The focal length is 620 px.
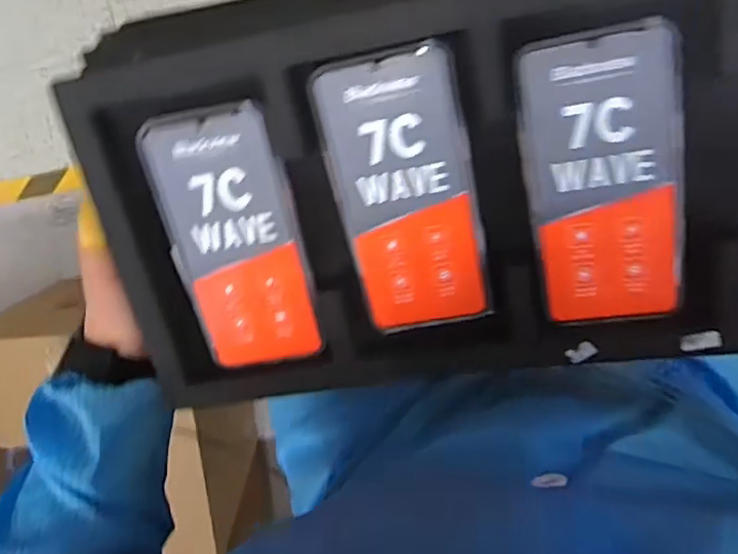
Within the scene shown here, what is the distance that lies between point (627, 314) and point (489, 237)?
9.3cm

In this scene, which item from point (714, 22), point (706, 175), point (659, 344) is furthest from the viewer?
point (659, 344)

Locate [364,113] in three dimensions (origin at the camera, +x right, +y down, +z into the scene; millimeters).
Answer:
(-3, -91, 348)

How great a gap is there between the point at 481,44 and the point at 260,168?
14.1 centimetres

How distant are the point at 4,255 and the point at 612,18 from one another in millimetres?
1337

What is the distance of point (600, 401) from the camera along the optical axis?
39.8cm

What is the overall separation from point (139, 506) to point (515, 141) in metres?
0.34

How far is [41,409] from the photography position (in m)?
0.41

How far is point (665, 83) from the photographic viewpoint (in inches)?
12.46

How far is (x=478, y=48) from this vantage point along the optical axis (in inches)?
12.79

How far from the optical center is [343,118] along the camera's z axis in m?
0.35

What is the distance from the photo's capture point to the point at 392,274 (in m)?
0.39

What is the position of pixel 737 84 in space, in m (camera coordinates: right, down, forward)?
(0.184, -0.096, 0.311)

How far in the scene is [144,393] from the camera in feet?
1.37

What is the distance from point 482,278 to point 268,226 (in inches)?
5.31

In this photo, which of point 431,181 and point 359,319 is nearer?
point 431,181

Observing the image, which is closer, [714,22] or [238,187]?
[714,22]

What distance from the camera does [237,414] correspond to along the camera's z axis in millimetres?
985

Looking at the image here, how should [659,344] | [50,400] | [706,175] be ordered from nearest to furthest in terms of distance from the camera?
1. [706,175]
2. [659,344]
3. [50,400]

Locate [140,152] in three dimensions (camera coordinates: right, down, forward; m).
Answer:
(-0.133, -0.073, 0.365)

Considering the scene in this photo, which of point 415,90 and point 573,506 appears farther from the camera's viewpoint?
point 415,90

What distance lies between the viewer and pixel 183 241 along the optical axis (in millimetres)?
388

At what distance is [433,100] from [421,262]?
0.315ft
